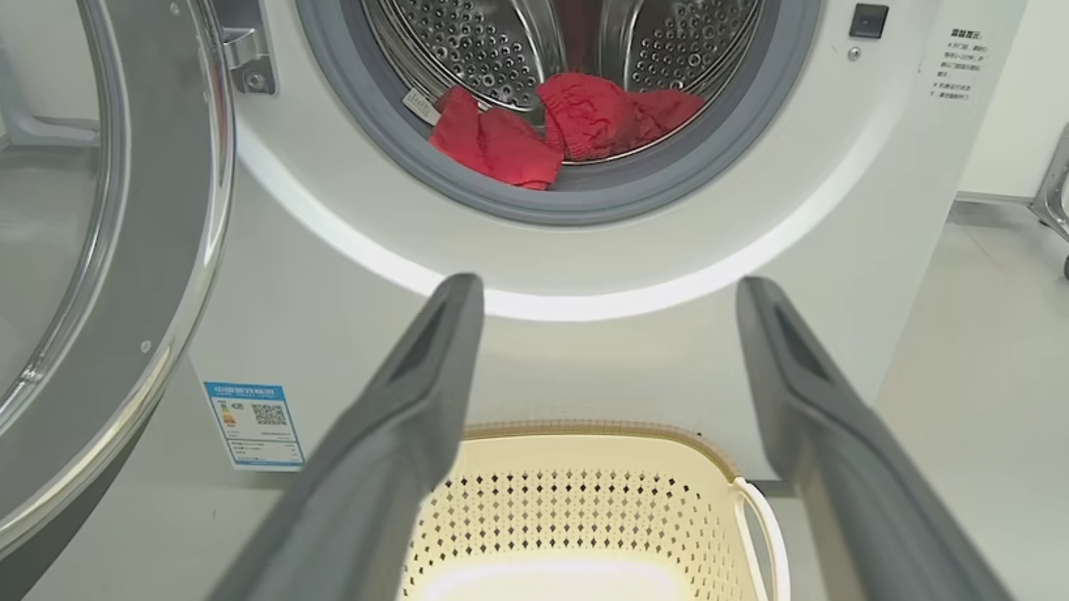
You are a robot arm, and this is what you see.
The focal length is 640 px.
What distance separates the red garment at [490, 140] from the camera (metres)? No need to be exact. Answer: That's 0.47 m.
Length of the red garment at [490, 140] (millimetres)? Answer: It's 94 mm long.
